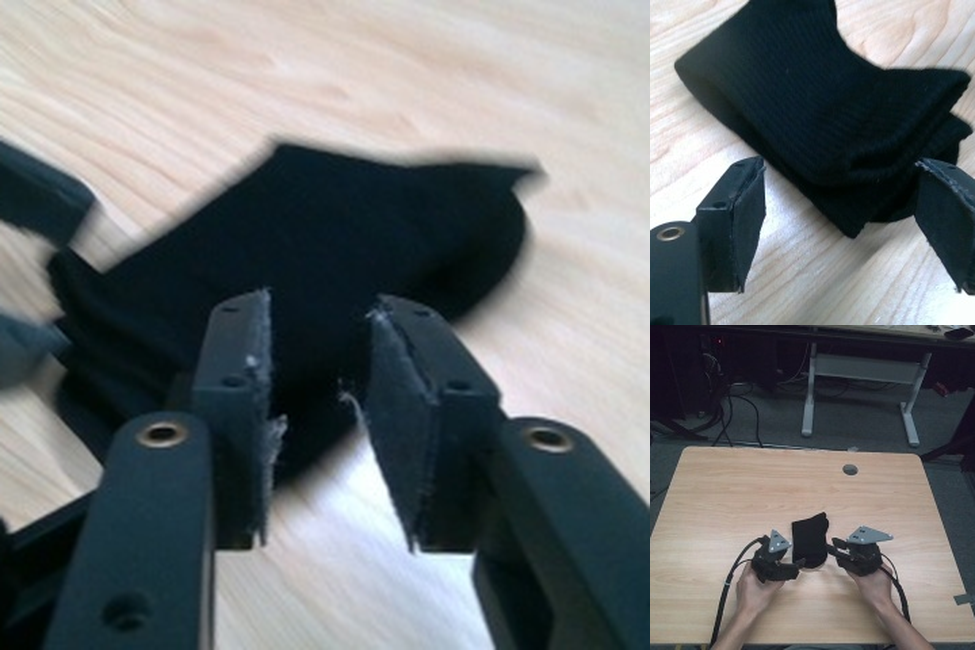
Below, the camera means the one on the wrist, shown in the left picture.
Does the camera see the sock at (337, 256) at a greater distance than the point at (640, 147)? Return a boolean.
false
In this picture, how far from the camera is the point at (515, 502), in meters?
0.064
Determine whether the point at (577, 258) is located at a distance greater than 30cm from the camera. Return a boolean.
false
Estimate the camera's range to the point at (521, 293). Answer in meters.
0.205
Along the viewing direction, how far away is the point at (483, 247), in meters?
0.199
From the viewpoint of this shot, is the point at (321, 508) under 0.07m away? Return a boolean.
false
